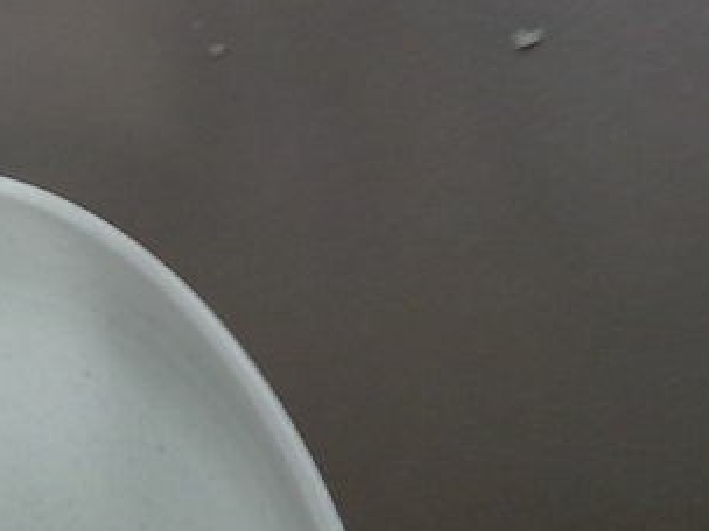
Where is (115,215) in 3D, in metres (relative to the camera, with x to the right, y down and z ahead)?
(-0.060, -0.012, 0.266)

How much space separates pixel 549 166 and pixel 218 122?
0.08 metres

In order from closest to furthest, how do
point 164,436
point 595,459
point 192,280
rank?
point 164,436 < point 595,459 < point 192,280

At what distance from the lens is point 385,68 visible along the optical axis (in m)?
0.25

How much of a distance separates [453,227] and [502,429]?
4.5 cm

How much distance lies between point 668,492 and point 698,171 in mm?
66

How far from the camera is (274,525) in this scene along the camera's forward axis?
18.8cm

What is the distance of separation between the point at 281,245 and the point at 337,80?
4.2 cm

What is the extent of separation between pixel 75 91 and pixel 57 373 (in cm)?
10.4

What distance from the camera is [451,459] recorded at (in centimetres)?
23.3

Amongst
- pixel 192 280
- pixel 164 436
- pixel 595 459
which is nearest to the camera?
pixel 164 436

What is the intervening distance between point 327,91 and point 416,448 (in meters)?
0.09

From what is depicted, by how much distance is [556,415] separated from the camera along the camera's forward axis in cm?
22.9

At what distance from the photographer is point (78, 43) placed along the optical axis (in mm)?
278

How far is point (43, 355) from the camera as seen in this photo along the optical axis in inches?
7.77

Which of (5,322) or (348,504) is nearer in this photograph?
(5,322)

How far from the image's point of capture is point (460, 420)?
23.4 cm

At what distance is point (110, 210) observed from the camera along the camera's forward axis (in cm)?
26.7

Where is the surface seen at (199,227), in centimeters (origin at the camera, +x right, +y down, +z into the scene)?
(-3.8, -0.9, 25.9)

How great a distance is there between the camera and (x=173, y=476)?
0.19 metres

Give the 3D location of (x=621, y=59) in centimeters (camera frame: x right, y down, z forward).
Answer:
(5.9, -4.5, 23.8)

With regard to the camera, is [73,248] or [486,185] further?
[486,185]

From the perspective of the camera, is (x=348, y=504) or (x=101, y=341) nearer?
(x=101, y=341)
